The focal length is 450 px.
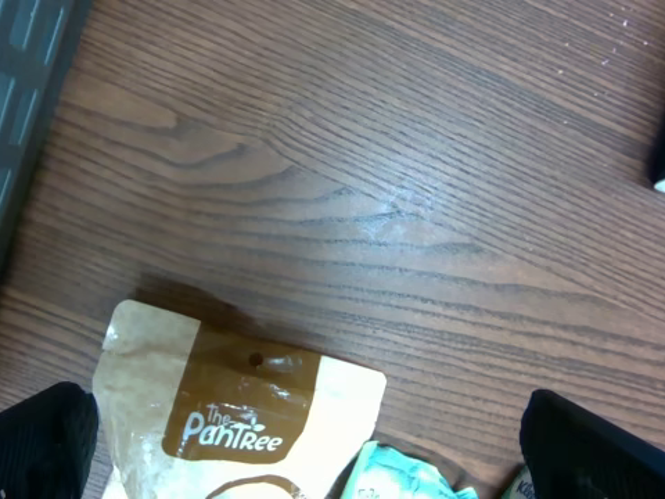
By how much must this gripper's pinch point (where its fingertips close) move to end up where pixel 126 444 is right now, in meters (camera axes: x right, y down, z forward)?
(-0.094, 0.062, 0.119)

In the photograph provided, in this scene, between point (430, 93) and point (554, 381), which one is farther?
point (554, 381)

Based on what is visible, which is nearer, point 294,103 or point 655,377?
point 294,103

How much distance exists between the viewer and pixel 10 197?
0.194 m

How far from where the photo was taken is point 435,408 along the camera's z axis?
273 mm

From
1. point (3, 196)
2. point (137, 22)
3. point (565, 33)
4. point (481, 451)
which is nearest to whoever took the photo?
point (3, 196)

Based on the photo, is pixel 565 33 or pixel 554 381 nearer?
pixel 565 33

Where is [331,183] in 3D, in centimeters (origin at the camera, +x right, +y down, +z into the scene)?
(-0.1, -3.7, 25.2)

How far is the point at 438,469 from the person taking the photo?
0.278 meters

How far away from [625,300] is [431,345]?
122 mm

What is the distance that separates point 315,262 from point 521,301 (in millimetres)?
125

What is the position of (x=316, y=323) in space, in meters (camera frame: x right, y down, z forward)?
(-0.009, 0.043, 0.259)

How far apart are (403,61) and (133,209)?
0.169 m

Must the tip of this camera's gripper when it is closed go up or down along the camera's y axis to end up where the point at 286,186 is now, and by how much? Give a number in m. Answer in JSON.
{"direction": "up", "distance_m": 0.069}

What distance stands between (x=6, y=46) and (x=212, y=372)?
16.3cm

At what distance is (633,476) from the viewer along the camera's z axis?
0.222 ft

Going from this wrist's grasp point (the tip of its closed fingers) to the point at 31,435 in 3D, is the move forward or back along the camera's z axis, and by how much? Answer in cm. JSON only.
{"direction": "back", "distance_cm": 2.1}

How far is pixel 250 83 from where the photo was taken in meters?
0.241

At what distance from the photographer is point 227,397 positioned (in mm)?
224

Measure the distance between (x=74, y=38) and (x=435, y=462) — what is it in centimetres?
31.2

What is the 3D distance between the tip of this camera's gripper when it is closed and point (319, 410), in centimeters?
15.7

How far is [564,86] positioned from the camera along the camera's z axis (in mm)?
263

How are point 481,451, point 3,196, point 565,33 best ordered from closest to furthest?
point 3,196
point 565,33
point 481,451

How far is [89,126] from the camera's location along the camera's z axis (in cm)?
23.2

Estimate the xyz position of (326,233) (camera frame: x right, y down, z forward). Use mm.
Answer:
(-4, -9, 254)

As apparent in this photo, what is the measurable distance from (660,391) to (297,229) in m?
0.247

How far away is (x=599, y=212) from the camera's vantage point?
0.895 ft
